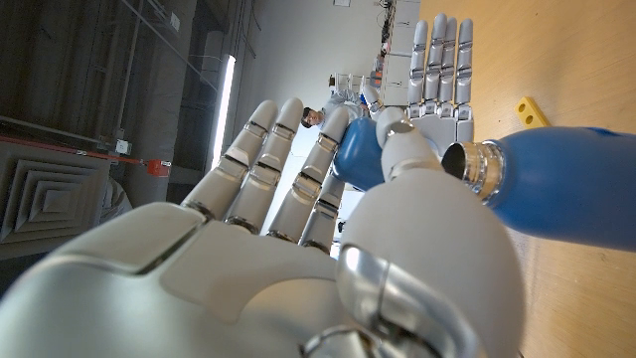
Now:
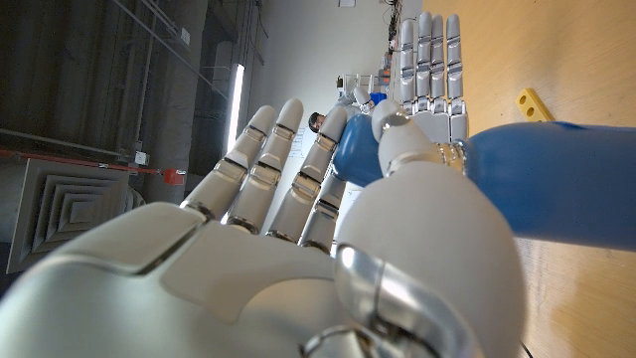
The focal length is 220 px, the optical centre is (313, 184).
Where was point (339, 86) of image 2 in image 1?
[331, 84]
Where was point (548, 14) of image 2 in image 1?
[549, 26]
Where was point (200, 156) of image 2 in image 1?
[185, 148]
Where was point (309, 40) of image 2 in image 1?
[303, 36]
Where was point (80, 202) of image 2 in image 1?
[55, 191]
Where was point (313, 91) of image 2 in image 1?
[305, 88]
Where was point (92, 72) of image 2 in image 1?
[70, 51]
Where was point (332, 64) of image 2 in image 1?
[324, 62]
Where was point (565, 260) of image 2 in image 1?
[560, 262]
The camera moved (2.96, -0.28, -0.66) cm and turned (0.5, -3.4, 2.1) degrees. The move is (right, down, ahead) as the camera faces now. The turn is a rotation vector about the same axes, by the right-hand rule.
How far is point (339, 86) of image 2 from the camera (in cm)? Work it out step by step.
Same point in image 1: (331, 84)
Lens distortion: small, but non-square pixels can throw off triangulation
Estimated depth ≈ 390.4 cm
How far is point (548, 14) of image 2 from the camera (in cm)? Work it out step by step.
Same point in image 1: (549, 26)
Lens distortion: small, but non-square pixels can throw off triangulation
Estimated depth ≈ 34.9 cm
